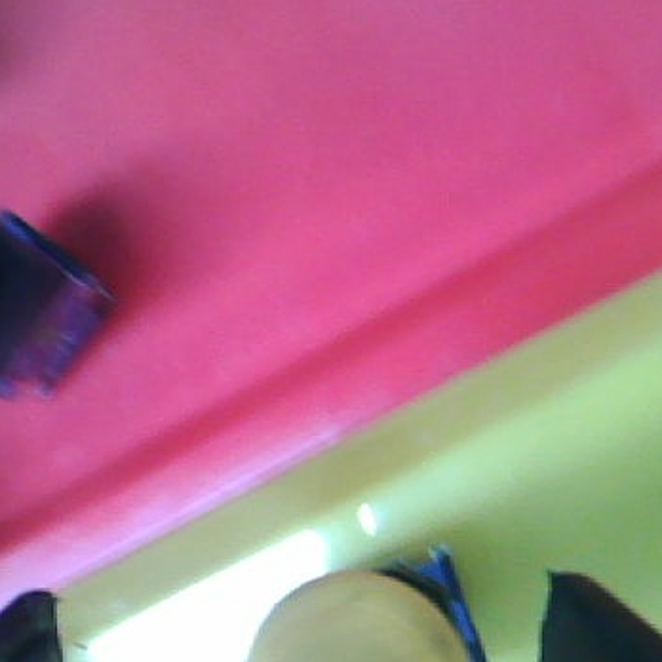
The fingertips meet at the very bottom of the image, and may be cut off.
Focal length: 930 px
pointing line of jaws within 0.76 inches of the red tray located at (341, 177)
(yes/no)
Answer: No.
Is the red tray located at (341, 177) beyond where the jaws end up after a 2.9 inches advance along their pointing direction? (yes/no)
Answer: Yes.
